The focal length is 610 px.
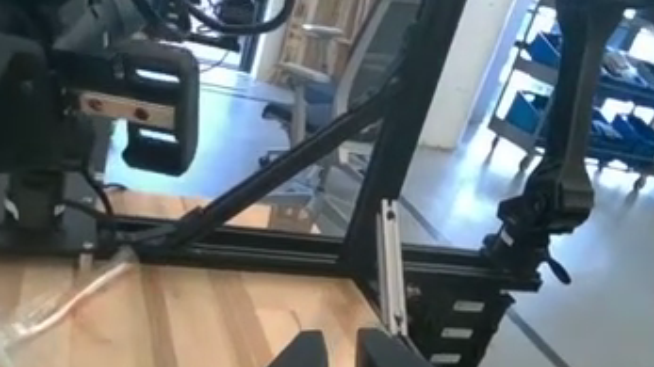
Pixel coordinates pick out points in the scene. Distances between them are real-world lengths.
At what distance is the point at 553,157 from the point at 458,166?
3.728 metres

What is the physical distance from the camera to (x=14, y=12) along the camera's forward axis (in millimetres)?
256

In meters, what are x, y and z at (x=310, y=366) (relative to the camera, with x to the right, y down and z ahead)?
(-0.002, 0.026, 0.085)

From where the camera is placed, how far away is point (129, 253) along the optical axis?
616 millimetres

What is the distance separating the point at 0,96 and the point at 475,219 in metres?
3.433

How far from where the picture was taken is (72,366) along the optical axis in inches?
18.05

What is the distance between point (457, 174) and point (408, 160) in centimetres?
368.4

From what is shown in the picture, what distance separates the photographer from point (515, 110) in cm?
468.8

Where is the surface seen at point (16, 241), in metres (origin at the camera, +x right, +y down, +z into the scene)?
(-0.299, 0.056, 0.565)

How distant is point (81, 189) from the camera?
2.106ft

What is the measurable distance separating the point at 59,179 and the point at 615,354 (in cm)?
255.0

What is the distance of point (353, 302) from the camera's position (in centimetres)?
67.8

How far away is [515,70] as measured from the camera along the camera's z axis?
4821 mm

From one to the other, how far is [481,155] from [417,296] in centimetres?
425.9

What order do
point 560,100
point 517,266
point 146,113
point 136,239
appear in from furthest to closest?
point 517,266
point 560,100
point 136,239
point 146,113

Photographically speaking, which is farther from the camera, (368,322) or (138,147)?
(368,322)

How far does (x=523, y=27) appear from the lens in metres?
4.706

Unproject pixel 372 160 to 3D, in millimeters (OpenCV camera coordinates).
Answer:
(49, -23, 684)

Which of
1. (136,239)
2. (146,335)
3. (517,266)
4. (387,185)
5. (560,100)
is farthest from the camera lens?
(517,266)

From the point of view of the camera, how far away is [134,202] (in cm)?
72.5

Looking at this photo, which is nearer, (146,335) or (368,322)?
(146,335)

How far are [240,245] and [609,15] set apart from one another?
477mm

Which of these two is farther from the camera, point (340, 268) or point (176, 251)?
point (340, 268)
